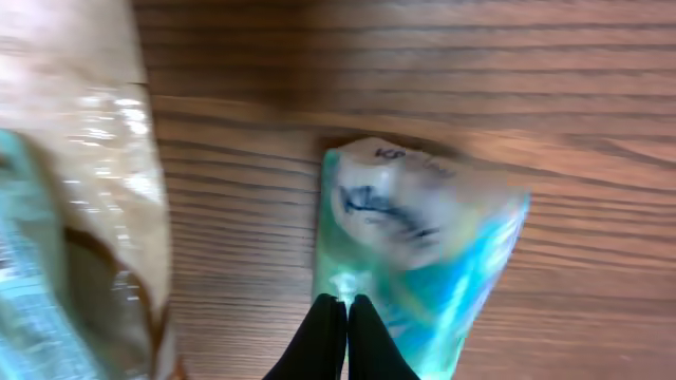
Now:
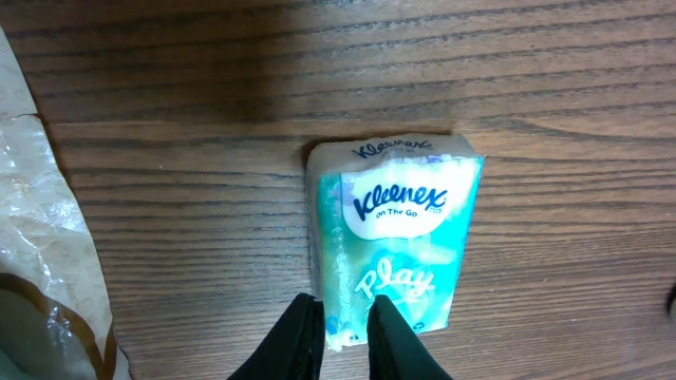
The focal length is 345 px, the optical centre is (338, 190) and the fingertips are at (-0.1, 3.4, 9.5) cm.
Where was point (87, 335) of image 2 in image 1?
[146, 302]
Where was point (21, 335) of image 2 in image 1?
[93, 292]
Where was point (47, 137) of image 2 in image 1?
[150, 108]
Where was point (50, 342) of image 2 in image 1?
[115, 303]
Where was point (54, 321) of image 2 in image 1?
[121, 284]
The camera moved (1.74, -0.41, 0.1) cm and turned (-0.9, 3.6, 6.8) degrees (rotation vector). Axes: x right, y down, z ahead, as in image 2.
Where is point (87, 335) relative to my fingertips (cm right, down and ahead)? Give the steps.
Same point in image 1: (146, 302)
Lens distortion: small
With the camera's turn undone = (146, 302) rotated by (0.9, -3.6, -6.8) degrees = (133, 324)
Disparity in x = 133 - 87 = 46 px
Pixels from centre = 133 - 338 = -205 px
Depth = (focal length * move right - pixels from centre * move ahead) / disparity = (345 * 1.74 - (-205) * 0.1) / 46 = (600.3 - (-20.5)) / 46 = 620.8 / 46 = 13.5 cm
Right of the camera ~ -10.0 cm
Down from the camera ~ 5.7 cm
From the fingertips = (right, down, depth) - fingertips = (-10.0, 5.7, 13.5) - (-0.1, 3.4, 9.5) = (-9.9, 2.3, 4.0) cm
Would closing now pinch that exact spot? no
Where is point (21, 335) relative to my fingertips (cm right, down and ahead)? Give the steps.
Same point in image 1: (93, 292)
Lens distortion: small
With the camera's turn undone = (93, 292) rotated by (0.9, -3.6, -6.8) degrees = (75, 322)
Disparity in x = 75 - 21 = 54 px
Pixels from centre = 75 - 338 = -263 px
Depth = (focal length * move right - pixels from centre * move ahead) / disparity = (345 * 1.74 - (-263) * 0.1) / 54 = (600.3 - (-26.3)) / 54 = 626.6 / 54 = 11.6 cm
Right of the camera = (x - centre x) * depth / focal length = (21 - 338) * 11.6 / 345 = -10.7 cm
Down from the camera = (y - centre y) * depth / focal length = (335 - 190) * 11.6 / 345 = 4.9 cm
From the fingertips = (right, down, depth) - fingertips = (-10.7, 4.9, 11.6) - (-0.1, 3.4, 9.5) = (-10.6, 1.5, 2.1) cm
Would closing now pinch that exact spot? no
